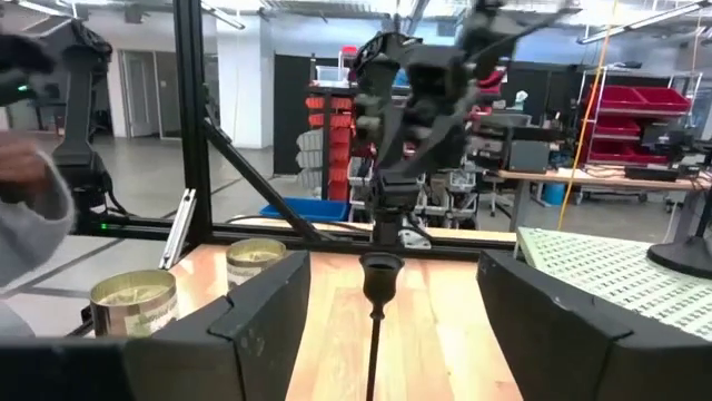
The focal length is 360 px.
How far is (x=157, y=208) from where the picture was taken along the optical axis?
3174 mm

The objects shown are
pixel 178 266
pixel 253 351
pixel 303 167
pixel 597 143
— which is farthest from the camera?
pixel 597 143

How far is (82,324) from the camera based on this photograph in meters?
0.44

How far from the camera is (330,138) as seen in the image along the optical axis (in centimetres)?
262.9

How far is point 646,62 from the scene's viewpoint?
14.307ft

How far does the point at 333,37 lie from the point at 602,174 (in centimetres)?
351.7

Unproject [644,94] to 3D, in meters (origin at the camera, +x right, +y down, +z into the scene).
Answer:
(3.158, -1.202, 3.922)

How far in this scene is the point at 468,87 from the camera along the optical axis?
40.3 centimetres

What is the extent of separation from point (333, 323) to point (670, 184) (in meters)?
2.54

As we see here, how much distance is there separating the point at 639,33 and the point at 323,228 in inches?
212.21

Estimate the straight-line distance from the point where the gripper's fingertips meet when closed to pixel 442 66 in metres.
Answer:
0.30

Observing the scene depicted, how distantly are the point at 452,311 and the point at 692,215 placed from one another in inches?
113.77

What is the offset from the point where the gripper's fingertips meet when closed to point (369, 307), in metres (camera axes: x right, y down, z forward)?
(0.006, 0.130, 0.401)

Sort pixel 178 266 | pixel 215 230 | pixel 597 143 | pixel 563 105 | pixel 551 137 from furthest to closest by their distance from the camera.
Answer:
1. pixel 563 105
2. pixel 597 143
3. pixel 551 137
4. pixel 215 230
5. pixel 178 266

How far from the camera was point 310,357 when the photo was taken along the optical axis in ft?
1.33

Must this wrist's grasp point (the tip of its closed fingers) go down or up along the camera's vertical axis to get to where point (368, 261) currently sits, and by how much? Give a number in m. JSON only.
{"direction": "down", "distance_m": 0.024}

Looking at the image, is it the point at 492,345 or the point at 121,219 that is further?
the point at 121,219

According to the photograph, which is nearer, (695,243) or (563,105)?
(695,243)

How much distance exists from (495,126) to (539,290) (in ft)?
1.05

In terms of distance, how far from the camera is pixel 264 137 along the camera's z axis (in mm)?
4952

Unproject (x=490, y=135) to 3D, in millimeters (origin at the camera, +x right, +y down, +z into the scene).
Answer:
(137, -70, 371)

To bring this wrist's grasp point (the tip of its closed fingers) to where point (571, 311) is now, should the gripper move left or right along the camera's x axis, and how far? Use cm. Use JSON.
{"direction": "right", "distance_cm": 2.9}

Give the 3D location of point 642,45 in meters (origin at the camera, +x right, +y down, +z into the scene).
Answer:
(3.471, -1.929, 4.346)

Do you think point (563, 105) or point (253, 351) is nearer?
point (253, 351)

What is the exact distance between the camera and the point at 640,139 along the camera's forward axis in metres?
3.84

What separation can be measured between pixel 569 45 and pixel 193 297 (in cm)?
523.2

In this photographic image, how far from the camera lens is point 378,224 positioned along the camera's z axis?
0.68m
